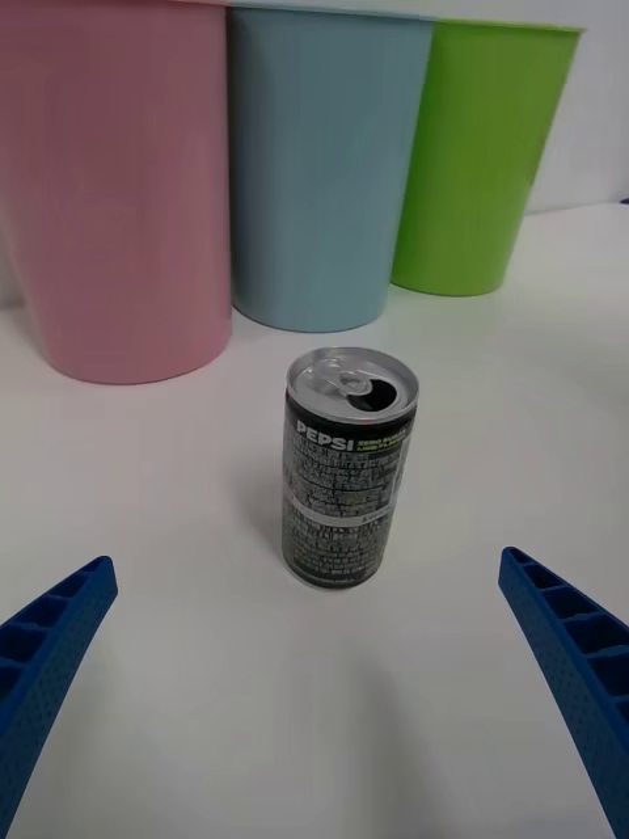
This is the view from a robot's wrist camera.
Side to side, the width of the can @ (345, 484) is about 0.050 m.
